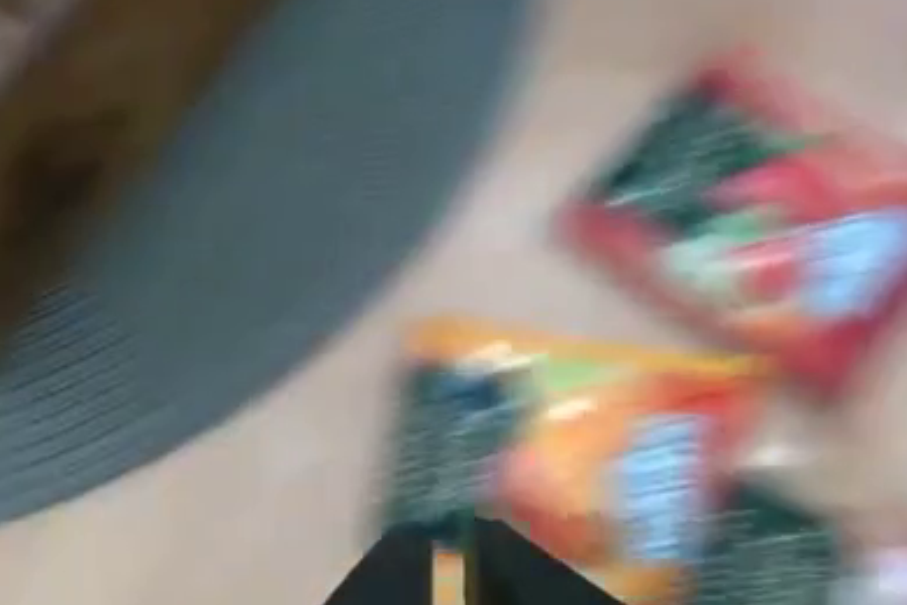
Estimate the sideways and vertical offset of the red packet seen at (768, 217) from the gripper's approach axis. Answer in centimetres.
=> right 8.2 / up 3.7
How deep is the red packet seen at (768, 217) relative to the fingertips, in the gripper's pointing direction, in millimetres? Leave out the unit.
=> 82
